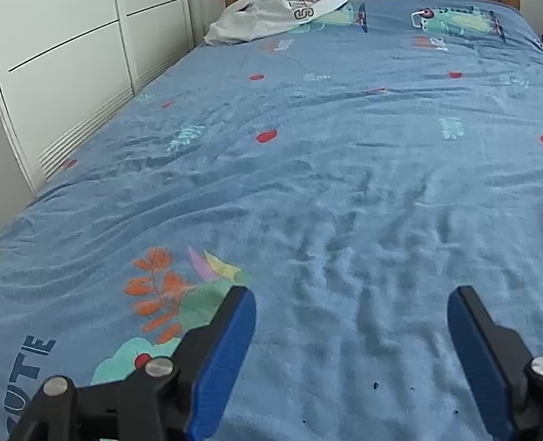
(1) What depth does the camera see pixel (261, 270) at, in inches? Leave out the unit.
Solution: 17.8
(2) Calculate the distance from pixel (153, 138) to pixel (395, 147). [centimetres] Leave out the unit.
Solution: 51.1
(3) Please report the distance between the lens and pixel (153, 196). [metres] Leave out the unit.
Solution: 0.607
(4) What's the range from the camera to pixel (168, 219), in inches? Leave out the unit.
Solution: 21.7
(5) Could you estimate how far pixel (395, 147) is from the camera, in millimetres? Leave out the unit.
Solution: 601
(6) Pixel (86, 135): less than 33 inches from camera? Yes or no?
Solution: no
